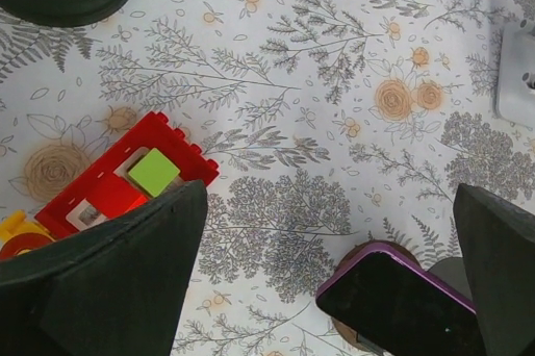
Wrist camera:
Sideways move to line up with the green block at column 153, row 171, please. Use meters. Something like 0.123 meters to the left.
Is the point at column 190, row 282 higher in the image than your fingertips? No.
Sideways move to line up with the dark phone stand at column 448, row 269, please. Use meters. Something like 0.076 meters to the right.
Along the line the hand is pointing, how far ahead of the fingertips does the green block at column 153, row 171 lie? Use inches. About 3.9 inches.
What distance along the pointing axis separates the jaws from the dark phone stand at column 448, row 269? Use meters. About 0.041 meters, forward only.
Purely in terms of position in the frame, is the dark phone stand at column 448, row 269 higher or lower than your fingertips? The dark phone stand at column 448, row 269 is lower in the frame.
